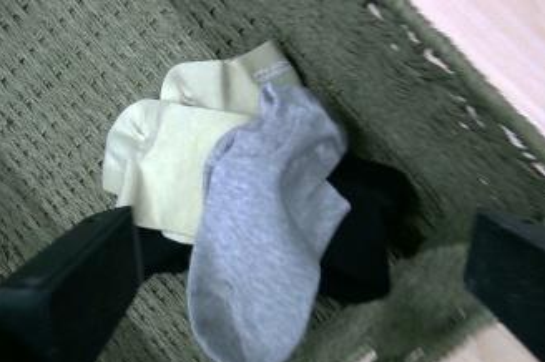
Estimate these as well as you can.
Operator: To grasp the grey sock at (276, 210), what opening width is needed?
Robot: About 6.7 cm, judging by the image.
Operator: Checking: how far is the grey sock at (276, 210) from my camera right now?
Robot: Close to 18.4 cm.
